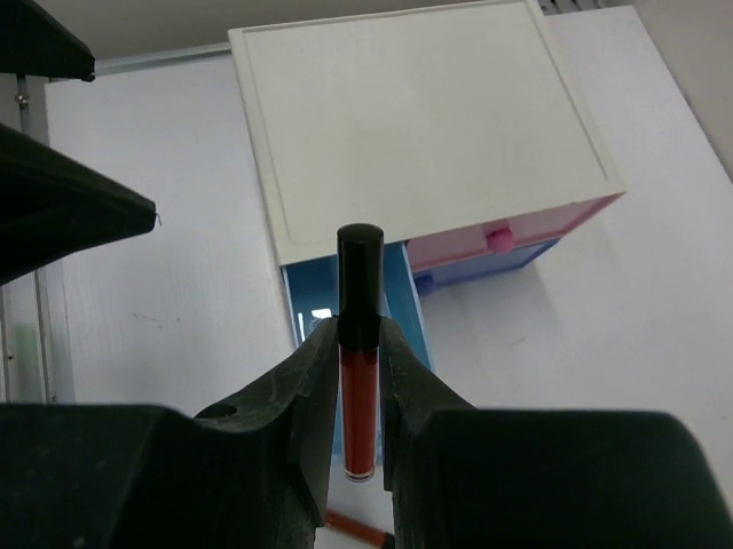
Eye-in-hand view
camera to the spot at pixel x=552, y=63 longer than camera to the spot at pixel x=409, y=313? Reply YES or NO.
YES
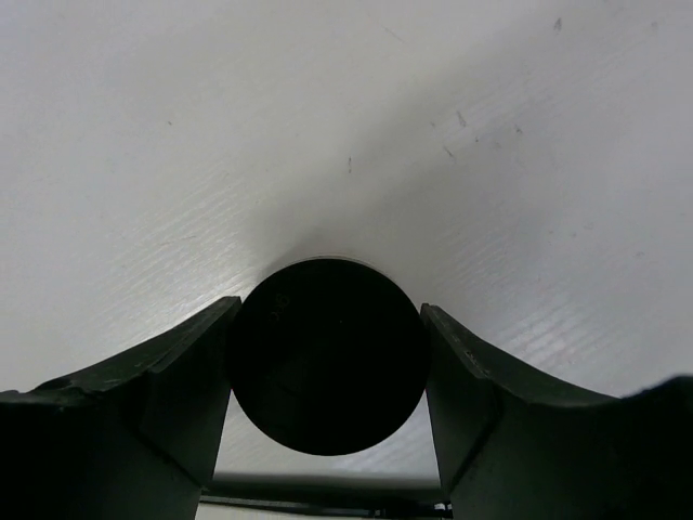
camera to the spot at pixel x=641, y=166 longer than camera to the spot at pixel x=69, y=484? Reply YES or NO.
YES
